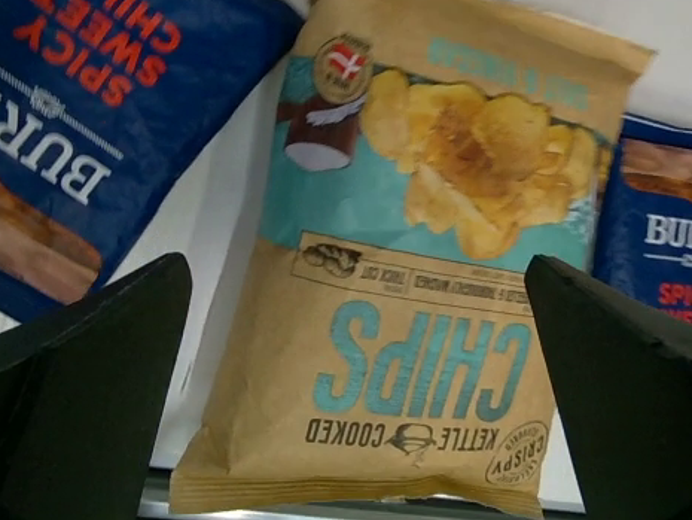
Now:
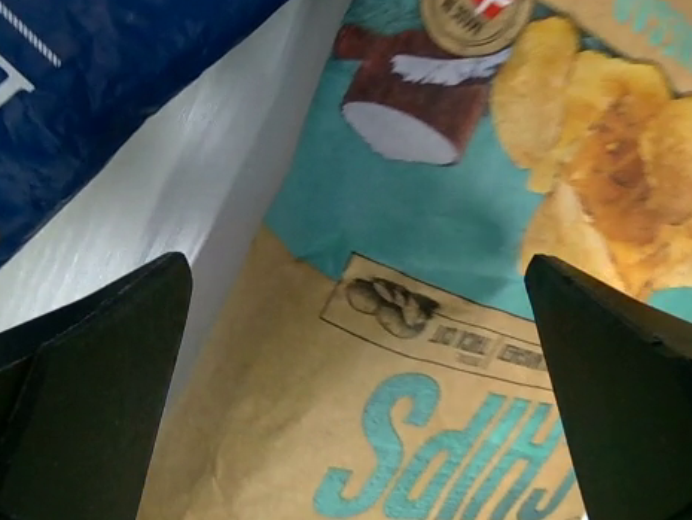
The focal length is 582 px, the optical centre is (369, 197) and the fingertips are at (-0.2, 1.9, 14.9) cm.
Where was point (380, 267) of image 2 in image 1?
[320, 236]
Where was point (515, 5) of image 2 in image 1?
[362, 69]
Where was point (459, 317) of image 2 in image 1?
[377, 259]
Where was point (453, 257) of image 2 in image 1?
[363, 222]
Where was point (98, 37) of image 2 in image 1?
[140, 139]
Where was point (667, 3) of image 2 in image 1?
[468, 45]
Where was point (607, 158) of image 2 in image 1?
[451, 145]
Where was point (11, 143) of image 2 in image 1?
[102, 206]
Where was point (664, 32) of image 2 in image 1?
[469, 62]
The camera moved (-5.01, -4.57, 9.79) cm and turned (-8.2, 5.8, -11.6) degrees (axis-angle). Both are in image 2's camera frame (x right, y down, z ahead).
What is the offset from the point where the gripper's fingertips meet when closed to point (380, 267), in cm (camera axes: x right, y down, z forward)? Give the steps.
Match in image 1: (320, 236)
Lens distortion: small
Without the rotation = (320, 236) rotated by (8.2, -5.8, 11.6) degrees = (262, 136)
Parallax in y = 136 − 267 = -131 px
Pixels from centre = 136 − 197 = -61 px
Depth = (focal length × move down − pixels from centre × move ahead) / parallax = (582 × (-4.57) − (-61) × 9.79) / (-131) = (-2659.74 − (-597.19)) / (-131) = -2062.55 / (-131) = 15.7 cm
Right of the camera = (x − centre x) × depth / focal length = (380 − 369) × 15.7 / 582 = 0.3 cm
Down from the camera = (y − centre y) × depth / focal length = (267 − 197) × 15.7 / 582 = 1.9 cm
From the fingertips = (right, down, depth) − fingertips = (0.3, 1.9, 15.7) − (-0.2, 1.9, 14.9) = (0.5, 0.0, 0.8) cm
Between the fingers? maybe
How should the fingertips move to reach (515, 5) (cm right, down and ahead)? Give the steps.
Match in image 1: (362, 69)
Lens distortion: small
Without the rotation = (362, 69) rotated by (8.2, -5.8, 11.6) degrees = (337, -27)
Parallax in x = 337 − 515 = -178 px
Pixels from centre = 337 − 369 = -32 px
Depth = (focal length × move right − pixels from centre × move ahead) / parallax = (582 × (-5.01) − (-32) × 9.79) / (-178) = (-2915.82 − (-313.28)) / (-178) = -2602.54 / (-178) = 14.6 cm
Right of the camera = (x − centre x) × depth / focal length = (515 − 369) × 14.6 / 582 = 3.7 cm
Down from the camera = (y − centre y) × depth / focal length = (5 − 197) × 14.6 / 582 = -4.8 cm
From the fingertips = (right, down, depth) − fingertips = (3.7, -4.8, 14.6) − (-0.2, 1.9, 14.9) = (3.9, -6.7, -0.3) cm
Between the fingers? no
